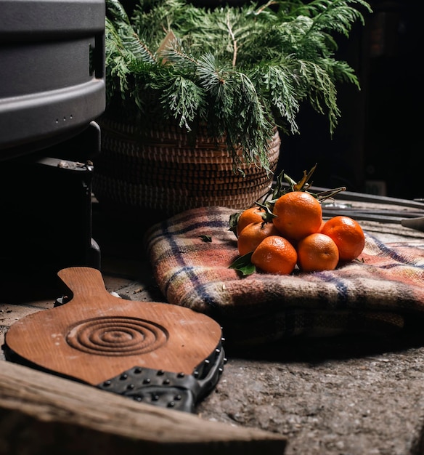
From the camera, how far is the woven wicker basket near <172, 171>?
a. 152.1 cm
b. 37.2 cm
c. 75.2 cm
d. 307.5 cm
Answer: a. 152.1 cm
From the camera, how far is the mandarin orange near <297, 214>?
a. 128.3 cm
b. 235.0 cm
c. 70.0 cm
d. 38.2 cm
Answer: a. 128.3 cm
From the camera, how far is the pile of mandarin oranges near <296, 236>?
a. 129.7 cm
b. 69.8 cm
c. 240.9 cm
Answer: a. 129.7 cm
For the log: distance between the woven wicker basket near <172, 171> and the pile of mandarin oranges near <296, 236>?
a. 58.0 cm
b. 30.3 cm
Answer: b. 30.3 cm
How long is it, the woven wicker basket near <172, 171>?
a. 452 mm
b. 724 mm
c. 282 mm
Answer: c. 282 mm
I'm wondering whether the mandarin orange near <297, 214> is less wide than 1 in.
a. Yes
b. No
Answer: b. No
